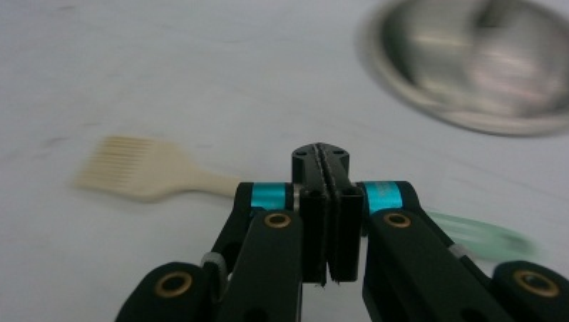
Question: Is there a brush in view?
Answer: Yes.

Question: How far away does pixel x=277, y=80 sit from the point where this was shot, in mm?
Answer: About 189 mm.

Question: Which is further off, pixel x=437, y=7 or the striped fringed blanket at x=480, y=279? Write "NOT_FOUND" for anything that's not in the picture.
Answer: NOT_FOUND

Question: Find the distance between pixel x=271, y=168 and the camera. Use mm.
Answer: About 153 mm.

